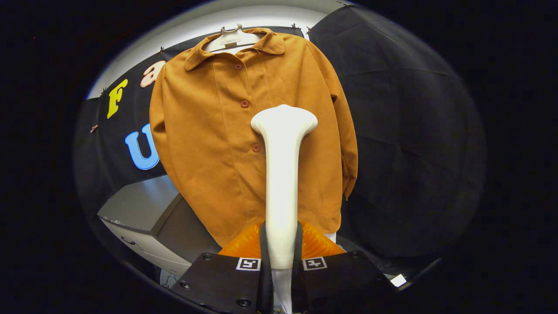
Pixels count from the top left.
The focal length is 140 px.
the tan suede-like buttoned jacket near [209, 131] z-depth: 24.7 cm
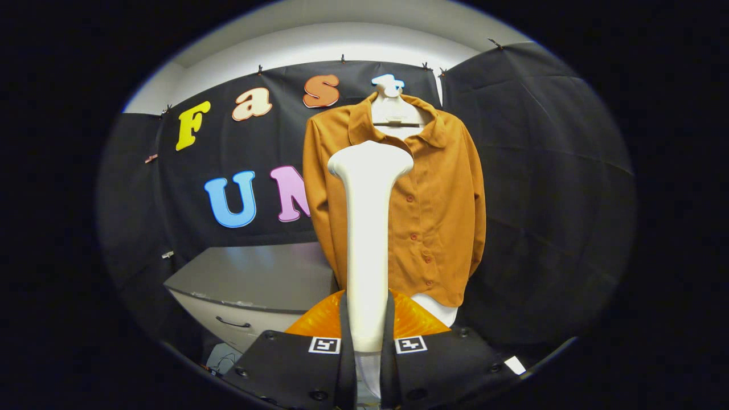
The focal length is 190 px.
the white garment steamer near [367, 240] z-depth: 12.4 cm
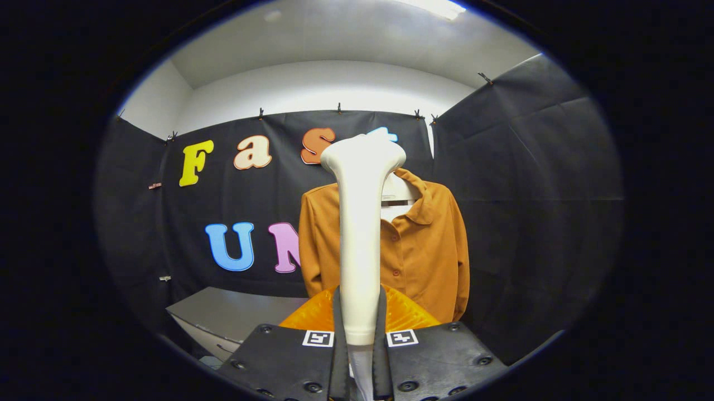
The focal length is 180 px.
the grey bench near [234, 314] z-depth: 35.7 cm
